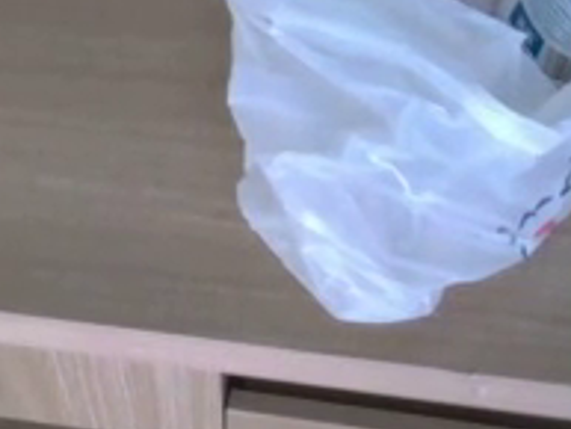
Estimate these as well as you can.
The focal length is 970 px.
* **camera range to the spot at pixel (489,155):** 41 centimetres
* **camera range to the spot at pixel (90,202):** 49 centimetres
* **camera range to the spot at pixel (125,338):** 44 centimetres
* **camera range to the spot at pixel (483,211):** 43 centimetres
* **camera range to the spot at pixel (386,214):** 42 centimetres
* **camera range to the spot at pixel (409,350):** 44 centimetres
